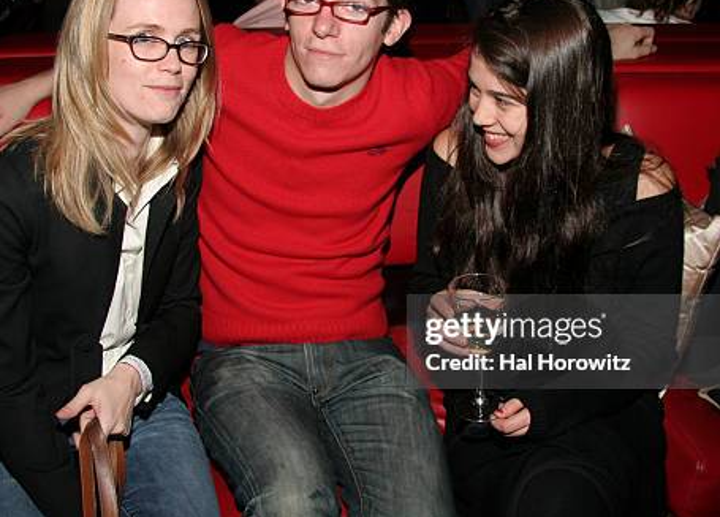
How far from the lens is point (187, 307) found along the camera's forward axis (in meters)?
2.02

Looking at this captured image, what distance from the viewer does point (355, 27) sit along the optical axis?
1983 millimetres

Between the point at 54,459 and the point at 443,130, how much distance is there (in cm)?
112

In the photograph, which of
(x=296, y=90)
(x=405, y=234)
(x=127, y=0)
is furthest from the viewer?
(x=405, y=234)

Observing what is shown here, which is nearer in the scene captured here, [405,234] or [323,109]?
[323,109]

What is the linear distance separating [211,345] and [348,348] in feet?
1.07

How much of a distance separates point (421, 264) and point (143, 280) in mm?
654

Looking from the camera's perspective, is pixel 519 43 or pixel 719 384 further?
pixel 719 384

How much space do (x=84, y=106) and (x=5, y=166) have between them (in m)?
0.18

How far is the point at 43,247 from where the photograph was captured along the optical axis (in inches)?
66.8

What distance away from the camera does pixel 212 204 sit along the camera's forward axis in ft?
6.94

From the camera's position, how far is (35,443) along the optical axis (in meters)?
1.69

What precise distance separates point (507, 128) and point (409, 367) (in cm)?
61

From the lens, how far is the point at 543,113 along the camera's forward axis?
6.13ft

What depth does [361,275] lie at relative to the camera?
7.23 feet

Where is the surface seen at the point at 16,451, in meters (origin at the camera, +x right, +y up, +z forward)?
(-0.62, -0.35, 1.67)

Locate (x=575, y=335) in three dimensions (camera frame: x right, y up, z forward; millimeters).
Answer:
(460, -165, 2037)

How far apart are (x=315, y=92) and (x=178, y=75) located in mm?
398

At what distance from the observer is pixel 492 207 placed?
2.04 m

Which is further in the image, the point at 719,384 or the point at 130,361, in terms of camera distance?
the point at 719,384

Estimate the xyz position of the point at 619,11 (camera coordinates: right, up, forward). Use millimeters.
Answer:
(1016, 968, 3688)

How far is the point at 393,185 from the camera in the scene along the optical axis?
2204 millimetres

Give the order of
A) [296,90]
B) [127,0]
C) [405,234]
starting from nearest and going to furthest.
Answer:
[127,0]
[296,90]
[405,234]
